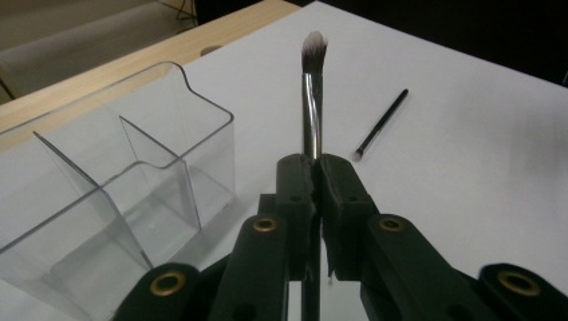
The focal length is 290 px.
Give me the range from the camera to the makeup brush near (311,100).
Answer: The camera is 12.4 centimeters from the makeup brush near (311,100).
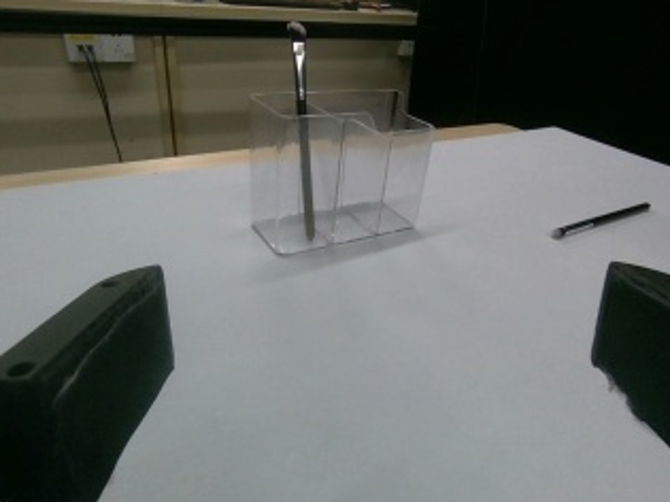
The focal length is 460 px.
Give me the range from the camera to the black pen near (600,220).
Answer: The camera is 42.1 centimeters from the black pen near (600,220).
